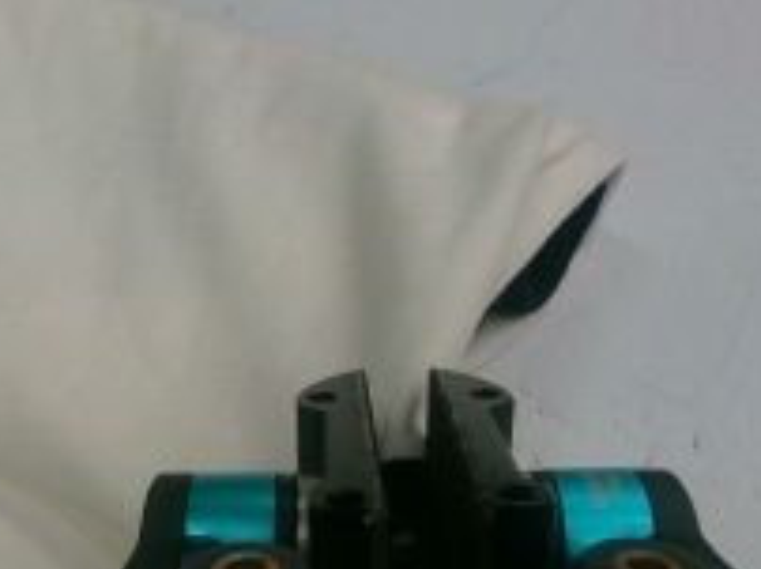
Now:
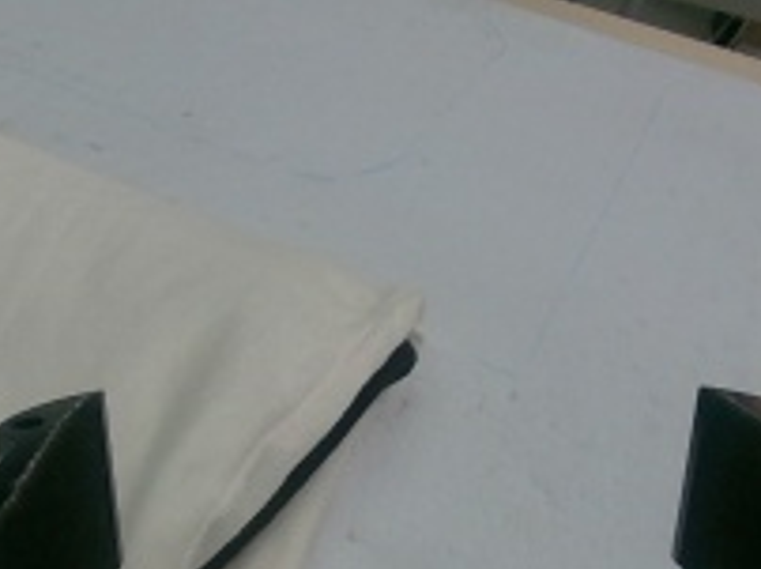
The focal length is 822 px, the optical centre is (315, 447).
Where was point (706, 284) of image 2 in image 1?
out of view
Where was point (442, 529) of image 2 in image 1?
out of view
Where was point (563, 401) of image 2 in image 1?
out of view
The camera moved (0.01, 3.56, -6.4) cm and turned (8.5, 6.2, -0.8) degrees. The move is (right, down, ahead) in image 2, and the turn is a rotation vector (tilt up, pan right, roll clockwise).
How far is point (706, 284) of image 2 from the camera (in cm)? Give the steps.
Same point in image 1: out of view, so can't triangulate
Estimated depth ≈ 25.7 cm
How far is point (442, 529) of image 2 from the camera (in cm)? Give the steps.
Same point in image 1: out of view, so can't triangulate
Estimated depth ≈ 18.4 cm
